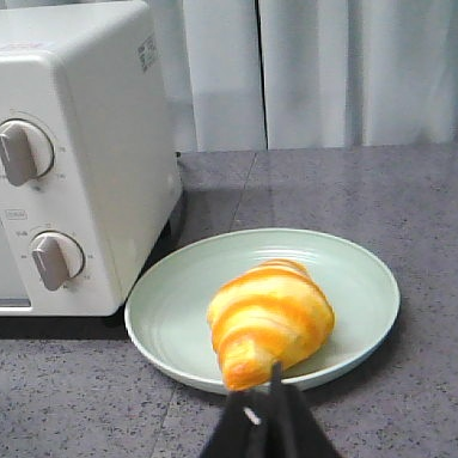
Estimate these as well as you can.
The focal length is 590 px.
How far away from the fingertips is the pale green plate @ (x=166, y=305)?
(A) 34.3 cm
(B) 111.5 cm
(C) 200.9 cm
(D) 61.8 cm
(A)

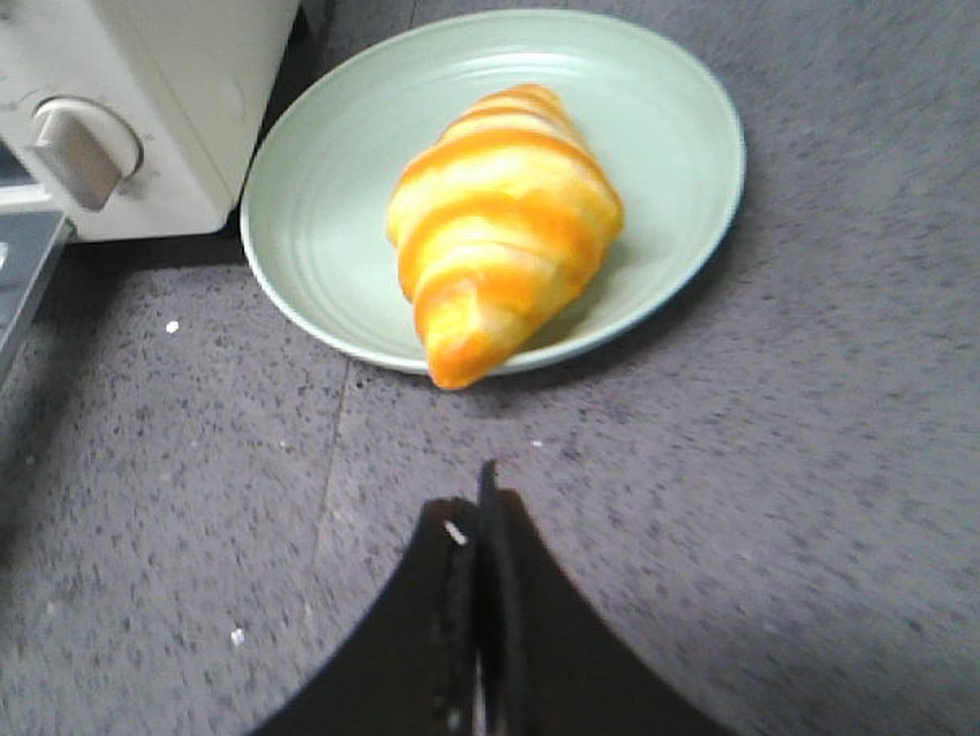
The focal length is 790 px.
How far away from the fingertips is the pale green plate @ (x=660, y=123)?
(A) 25.8 cm
(B) 42.8 cm
(A)

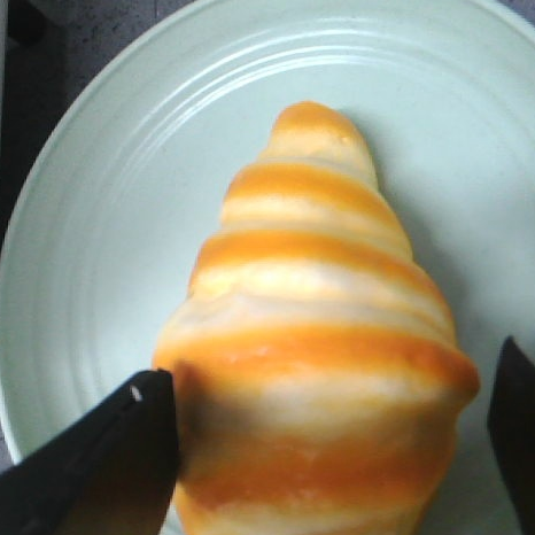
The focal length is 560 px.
How far away from the fingertips is the pale green plate @ (x=508, y=177)?
(A) 9.0 cm
(B) 5.4 cm
(A)

